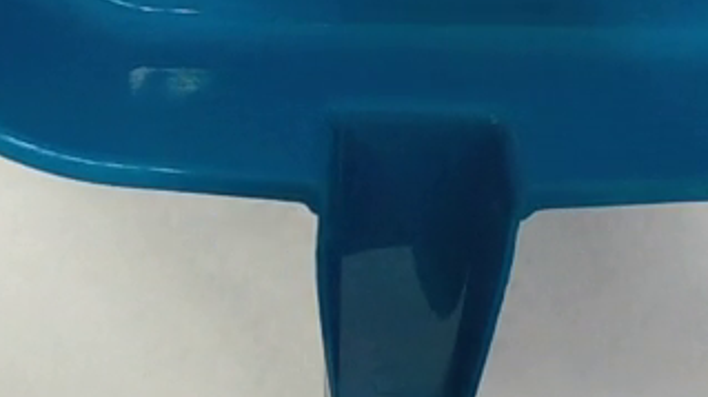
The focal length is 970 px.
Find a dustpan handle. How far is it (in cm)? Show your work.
Location: (416, 242)
Opposite edges: (325, 341), (483, 367)
Span in the image = sqrt((483 - 325)**2 + (367 - 341)**2) = 160 px
True span ~ 1.9 cm
Distance = focal length * true span / span in the image = 970 * 1.9 / 160 = 11.5 cm
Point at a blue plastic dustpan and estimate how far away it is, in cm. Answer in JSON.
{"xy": [436, 9], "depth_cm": 11.2}
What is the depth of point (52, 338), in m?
0.198
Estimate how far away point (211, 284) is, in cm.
19.2
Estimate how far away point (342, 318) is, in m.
0.114
